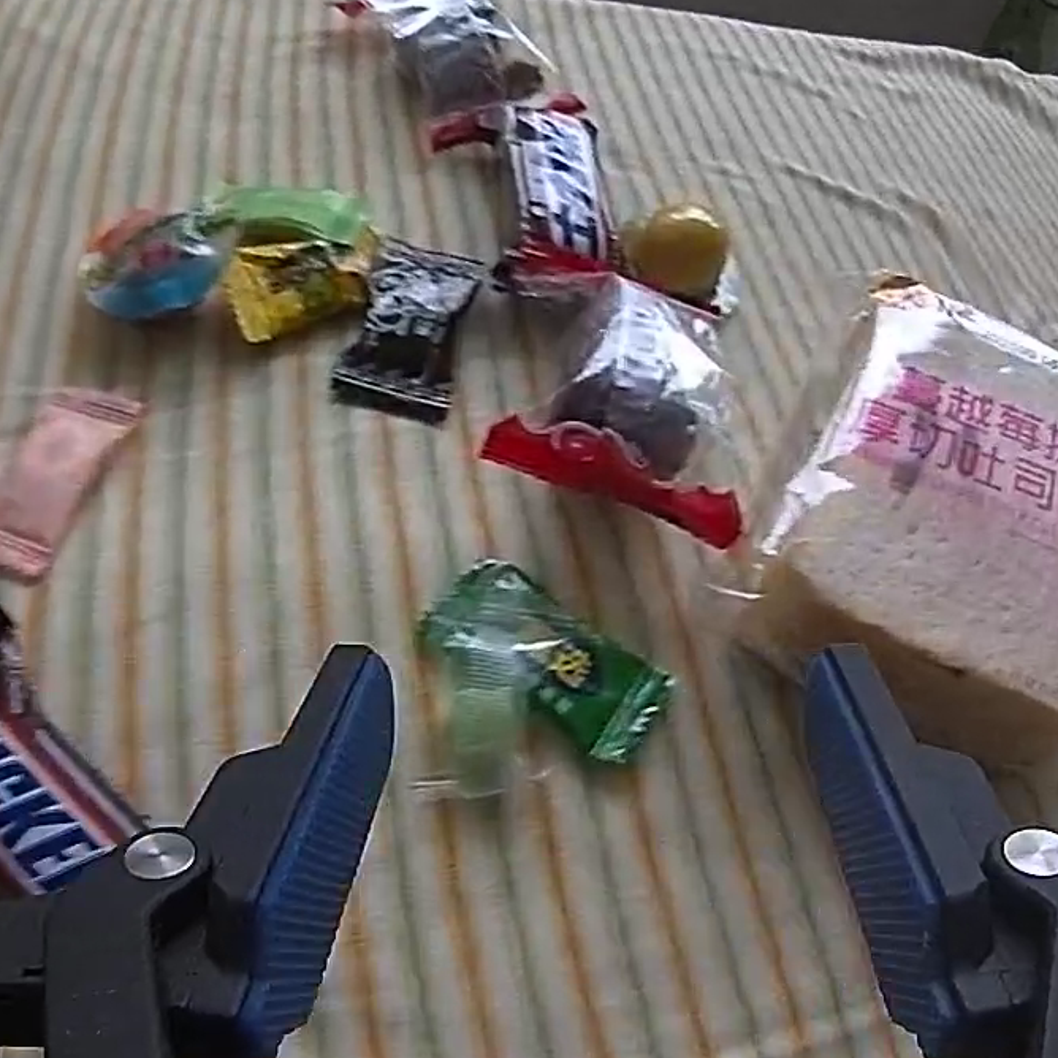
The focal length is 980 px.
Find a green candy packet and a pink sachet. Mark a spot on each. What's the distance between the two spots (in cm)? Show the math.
Green candy packet: pixel (596, 688), depth ≈ 18.6 cm
Pink sachet: pixel (32, 494), depth ≈ 17.7 cm
Gap in the image plane ≈ 12.2 cm
Depth gap = 18.6 - 17.7 = 0.9 cm
Total distance = √(gap in the image plane² + depth gap²) = √(12.2² + 0.9²) = 12.2 cm
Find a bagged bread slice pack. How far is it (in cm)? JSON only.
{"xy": [947, 515], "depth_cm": 19.7}
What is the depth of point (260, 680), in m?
0.171
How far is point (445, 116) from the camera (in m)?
0.284
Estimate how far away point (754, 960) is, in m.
0.160
